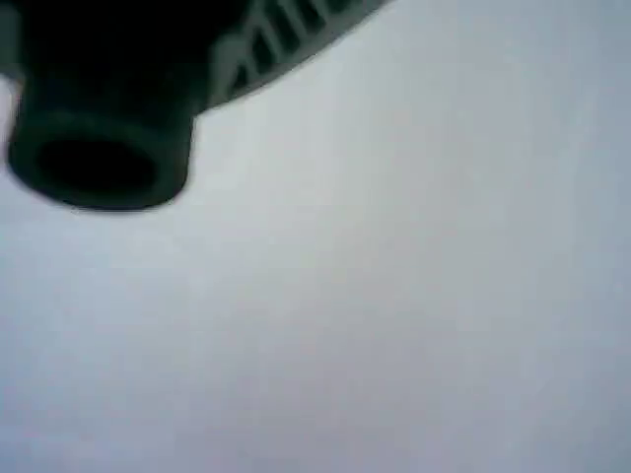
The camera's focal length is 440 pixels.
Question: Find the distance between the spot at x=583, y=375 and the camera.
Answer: Estimated at 25.0 cm.

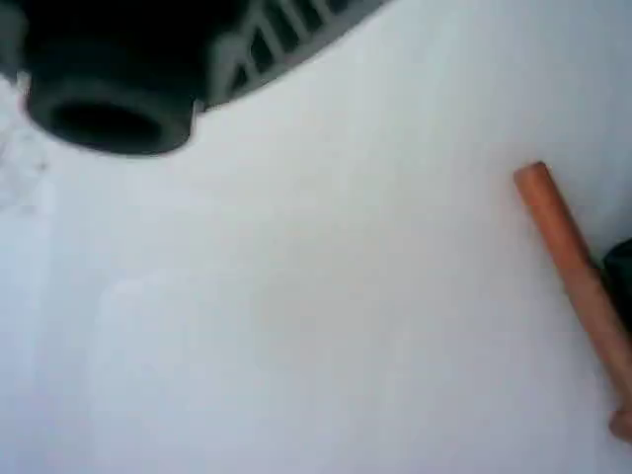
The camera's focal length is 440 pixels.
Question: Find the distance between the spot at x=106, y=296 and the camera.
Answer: Estimated at 23.1 cm.

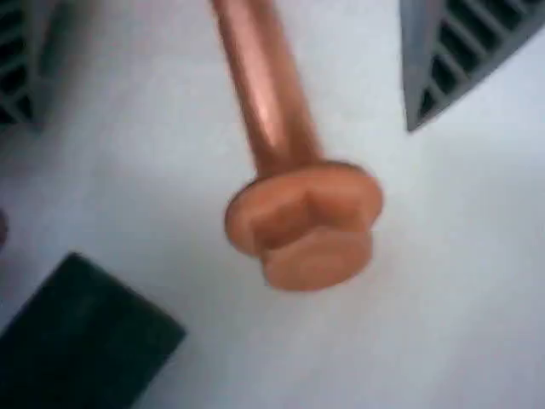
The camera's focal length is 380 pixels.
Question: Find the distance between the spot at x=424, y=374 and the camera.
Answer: Estimated at 17.0 cm.

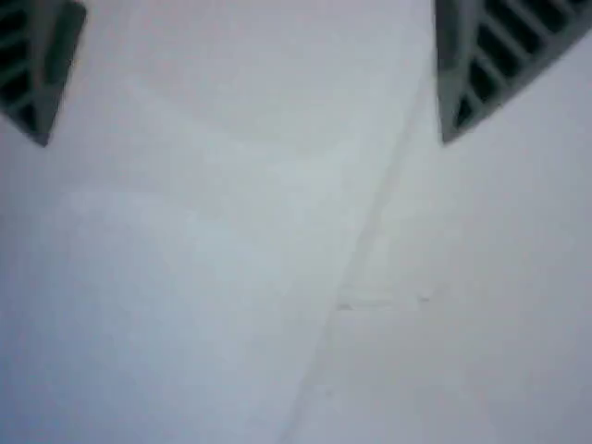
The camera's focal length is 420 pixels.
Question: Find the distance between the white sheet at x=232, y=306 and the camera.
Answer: Estimated at 19.0 cm.

